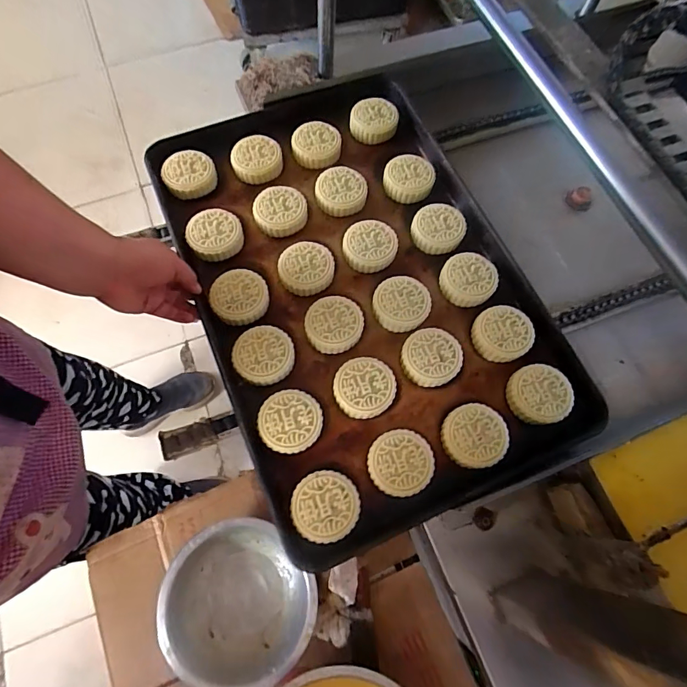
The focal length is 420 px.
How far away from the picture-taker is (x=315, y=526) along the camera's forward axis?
433 mm

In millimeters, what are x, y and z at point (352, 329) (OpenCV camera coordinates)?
(10, -17, 511)

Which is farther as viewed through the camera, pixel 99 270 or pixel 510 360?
pixel 510 360

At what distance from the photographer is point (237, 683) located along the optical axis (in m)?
0.49

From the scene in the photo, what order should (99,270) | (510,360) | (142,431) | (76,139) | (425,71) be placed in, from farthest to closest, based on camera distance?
(76,139) → (142,431) → (425,71) → (510,360) → (99,270)

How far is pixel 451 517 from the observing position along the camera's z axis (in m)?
0.48

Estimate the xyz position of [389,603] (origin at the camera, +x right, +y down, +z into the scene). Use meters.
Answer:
(0.062, 0.354, 0.571)

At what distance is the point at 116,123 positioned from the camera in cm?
155.3

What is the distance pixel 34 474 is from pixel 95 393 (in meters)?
0.34

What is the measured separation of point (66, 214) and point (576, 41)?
1.833ft

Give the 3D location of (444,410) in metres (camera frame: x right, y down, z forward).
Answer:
(0.123, 0.081, 0.510)

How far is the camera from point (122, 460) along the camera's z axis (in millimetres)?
1117

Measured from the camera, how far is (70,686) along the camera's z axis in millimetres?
974

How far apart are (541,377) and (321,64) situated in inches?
22.91

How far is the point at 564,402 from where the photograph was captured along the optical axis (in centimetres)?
48.9

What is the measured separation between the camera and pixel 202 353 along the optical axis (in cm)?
122.4

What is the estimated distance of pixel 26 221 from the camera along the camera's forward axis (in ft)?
1.21

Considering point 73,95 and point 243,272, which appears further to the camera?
point 73,95

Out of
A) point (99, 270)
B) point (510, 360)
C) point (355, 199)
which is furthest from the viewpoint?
point (355, 199)

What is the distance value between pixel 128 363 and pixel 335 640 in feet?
3.26

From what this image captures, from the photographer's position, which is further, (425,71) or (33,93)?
(33,93)

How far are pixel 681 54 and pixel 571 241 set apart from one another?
491 mm

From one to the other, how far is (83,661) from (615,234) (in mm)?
1428
